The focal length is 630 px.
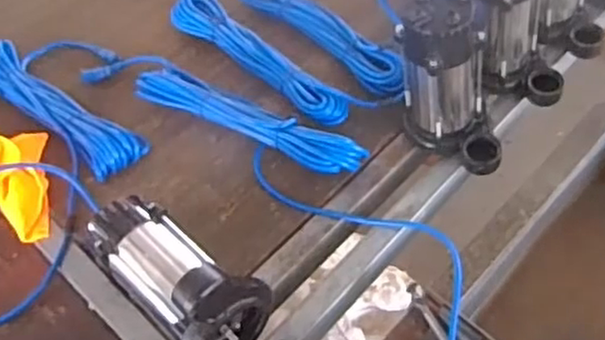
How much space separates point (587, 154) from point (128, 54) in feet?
2.43

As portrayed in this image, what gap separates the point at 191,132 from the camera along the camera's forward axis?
98.5 cm

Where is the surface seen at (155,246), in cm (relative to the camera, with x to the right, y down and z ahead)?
(-16.5, 8.9, 79.7)

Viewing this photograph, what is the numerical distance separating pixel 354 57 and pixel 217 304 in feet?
1.46

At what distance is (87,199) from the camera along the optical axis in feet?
3.03

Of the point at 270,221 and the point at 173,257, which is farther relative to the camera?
the point at 270,221

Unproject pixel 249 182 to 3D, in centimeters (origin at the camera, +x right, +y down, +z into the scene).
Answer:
(-6.7, 1.7, 92.1)

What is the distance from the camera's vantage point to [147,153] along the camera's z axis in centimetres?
96.9

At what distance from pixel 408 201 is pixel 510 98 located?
0.24 meters

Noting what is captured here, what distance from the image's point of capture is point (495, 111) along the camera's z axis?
2.936 ft

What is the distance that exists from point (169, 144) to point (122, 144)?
65 millimetres

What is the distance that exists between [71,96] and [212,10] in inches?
9.73

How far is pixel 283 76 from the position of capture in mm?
966

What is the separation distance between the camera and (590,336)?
3.391ft

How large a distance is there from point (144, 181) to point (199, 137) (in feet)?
0.32

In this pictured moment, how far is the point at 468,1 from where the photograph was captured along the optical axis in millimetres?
719

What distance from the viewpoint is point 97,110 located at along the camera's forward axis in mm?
1018

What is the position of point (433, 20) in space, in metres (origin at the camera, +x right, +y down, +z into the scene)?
(0.153, -0.174, 0.713)

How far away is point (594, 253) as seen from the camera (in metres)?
1.03
